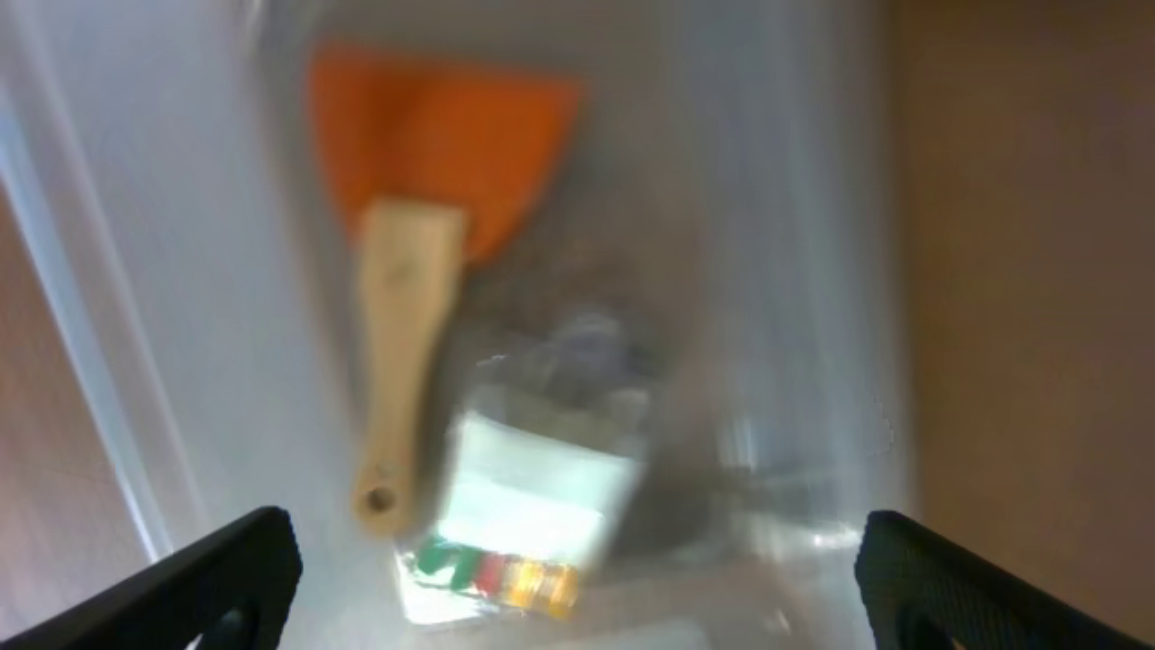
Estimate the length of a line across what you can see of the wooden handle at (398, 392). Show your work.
Real size ≈ 12.6 cm
Edges: (386, 534), (416, 203)
Size in the image = sqrt((416 - 386)^2 + (534 - 203)^2) = 332 px
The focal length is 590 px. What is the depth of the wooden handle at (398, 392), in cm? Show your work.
Depth = focal length * real size / size in the image = 590 * 12.6 / 332 = 22.4 cm
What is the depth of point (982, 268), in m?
0.242
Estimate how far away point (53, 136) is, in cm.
22.8
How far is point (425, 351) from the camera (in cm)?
21.9
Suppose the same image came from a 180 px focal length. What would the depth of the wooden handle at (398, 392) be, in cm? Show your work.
Depth = focal length * real size / size in the image = 180 * 12.6 / 332 = 6.8 cm
